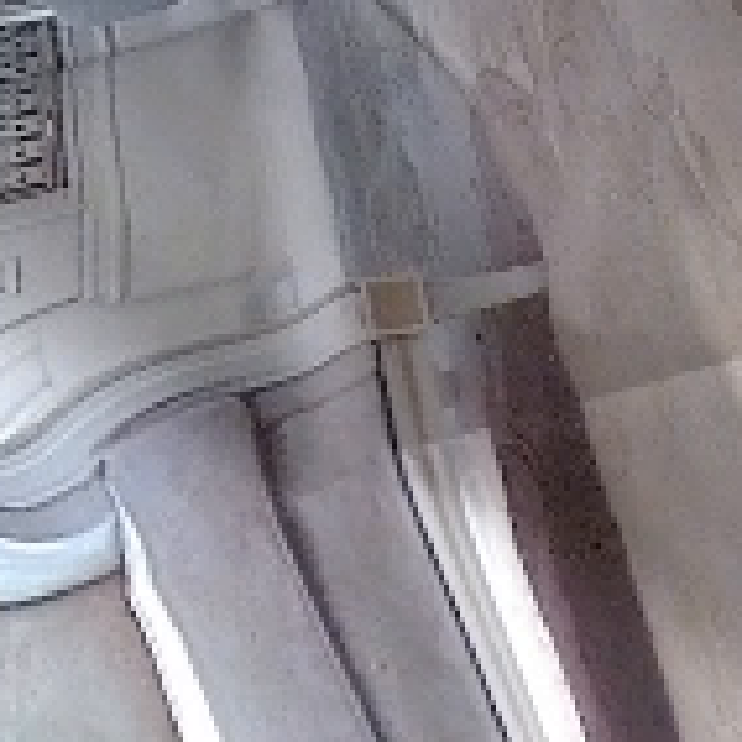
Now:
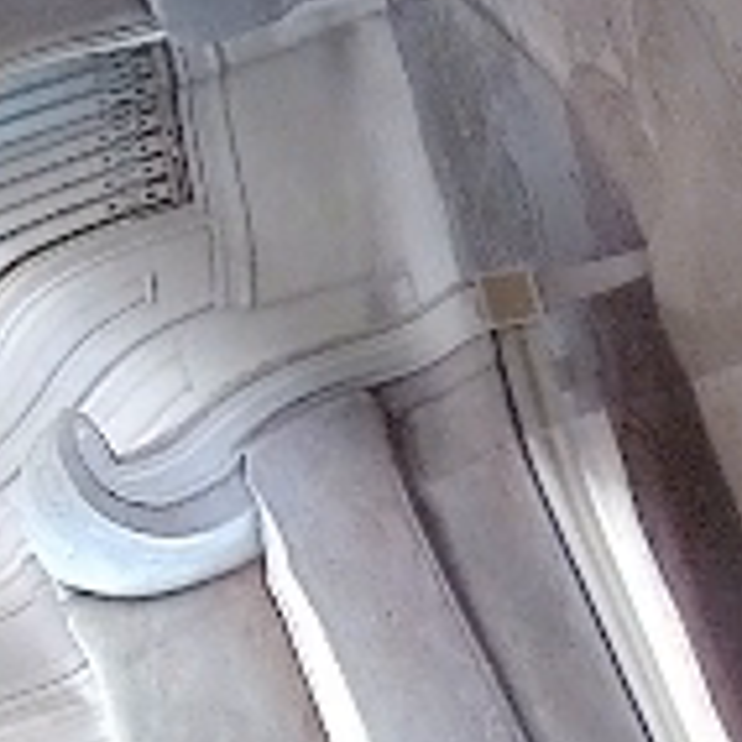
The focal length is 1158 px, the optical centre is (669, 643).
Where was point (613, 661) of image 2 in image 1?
[487, 695]
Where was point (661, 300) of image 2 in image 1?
[555, 316]
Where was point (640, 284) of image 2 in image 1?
[534, 300]
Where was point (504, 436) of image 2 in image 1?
[378, 450]
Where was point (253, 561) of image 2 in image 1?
[114, 572]
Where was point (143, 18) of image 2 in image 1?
out of view
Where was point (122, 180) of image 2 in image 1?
out of view
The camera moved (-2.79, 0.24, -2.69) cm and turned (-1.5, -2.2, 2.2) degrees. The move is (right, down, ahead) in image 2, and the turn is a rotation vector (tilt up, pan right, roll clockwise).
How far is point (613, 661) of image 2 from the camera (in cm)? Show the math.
Match in image 1: (487, 695)
Lens distortion: small
Without the rotation = (487, 695) rotated by (1.5, 2.2, -2.2) degrees = (534, 671)
Disparity in x = 534 - 613 = -79 px
Pixels from centre = 534 - 669 = -135 px
Depth = (focal length * move right - pixels from centre * move ahead) / disparity = (1158 * (-2.79) - (-135) * (-2.69)) / (-79) = (-3230.82 - 363.15) / (-79) = -3593.97 / (-79) = 45.5 cm
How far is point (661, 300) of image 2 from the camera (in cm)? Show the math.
Match in image 1: (555, 316)
Lens distortion: small, but non-square pixels can throw off triangulation
Depth ~ 47.5 cm
